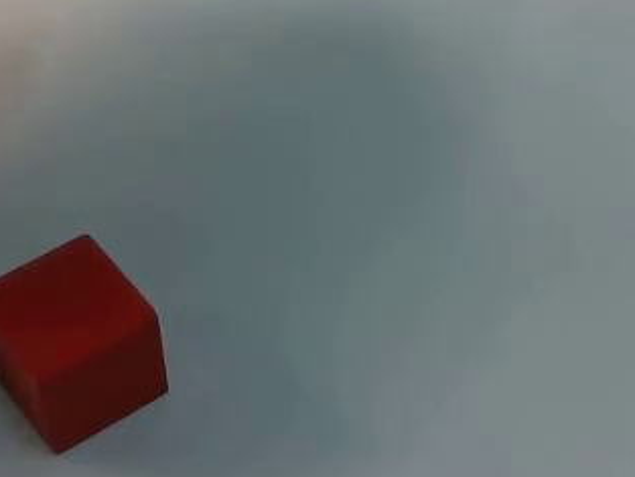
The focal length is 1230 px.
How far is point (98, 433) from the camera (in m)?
0.455
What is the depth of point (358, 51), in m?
0.594
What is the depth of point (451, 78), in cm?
58.0
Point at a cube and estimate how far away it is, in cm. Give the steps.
Location: (72, 339)
Edge pixels: (33, 261), (116, 423)
Apparent span = sqrt((116 - 33)^2 + (423 - 261)^2) = 182 px
Real span ≈ 6.7 cm
Depth = focal length * real span / apparent span = 1230 * 6.7 / 182 = 45.3 cm
